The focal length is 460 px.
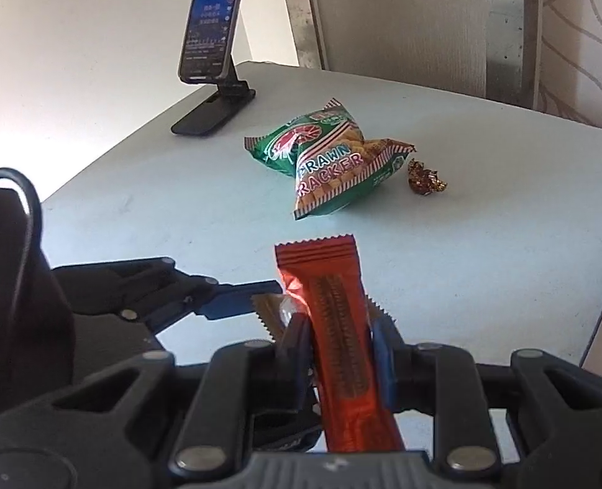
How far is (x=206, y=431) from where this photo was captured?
0.214 feet

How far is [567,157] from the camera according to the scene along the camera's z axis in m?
0.381

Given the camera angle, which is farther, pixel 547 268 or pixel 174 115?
pixel 174 115

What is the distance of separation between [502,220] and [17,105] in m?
0.669

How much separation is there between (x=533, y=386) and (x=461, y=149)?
15.15 inches

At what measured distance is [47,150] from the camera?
0.655 metres

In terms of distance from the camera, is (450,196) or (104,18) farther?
(104,18)

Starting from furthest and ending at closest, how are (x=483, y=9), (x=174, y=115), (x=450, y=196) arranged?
(x=174, y=115) > (x=483, y=9) > (x=450, y=196)

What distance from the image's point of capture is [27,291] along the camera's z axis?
4.15 inches

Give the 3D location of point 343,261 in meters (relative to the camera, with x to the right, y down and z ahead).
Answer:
(0.015, 0.006, 0.161)

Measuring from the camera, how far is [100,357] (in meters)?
0.165

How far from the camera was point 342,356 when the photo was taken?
13.5cm

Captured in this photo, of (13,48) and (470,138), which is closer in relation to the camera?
(470,138)

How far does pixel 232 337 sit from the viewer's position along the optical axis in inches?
12.71

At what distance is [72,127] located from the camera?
0.674 m

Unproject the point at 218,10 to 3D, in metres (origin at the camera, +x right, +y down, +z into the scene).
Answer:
(-0.105, -0.282, 0.506)

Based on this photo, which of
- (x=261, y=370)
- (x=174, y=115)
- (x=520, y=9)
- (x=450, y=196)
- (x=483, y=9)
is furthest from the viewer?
(x=174, y=115)

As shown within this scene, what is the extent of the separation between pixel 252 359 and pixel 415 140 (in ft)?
1.294

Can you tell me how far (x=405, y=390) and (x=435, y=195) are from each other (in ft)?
1.020

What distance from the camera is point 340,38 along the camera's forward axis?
26.01 inches

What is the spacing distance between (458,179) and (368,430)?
1.043ft

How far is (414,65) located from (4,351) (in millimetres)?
619

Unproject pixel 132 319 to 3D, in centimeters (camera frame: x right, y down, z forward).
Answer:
(-7.4, 3.4, 19.3)
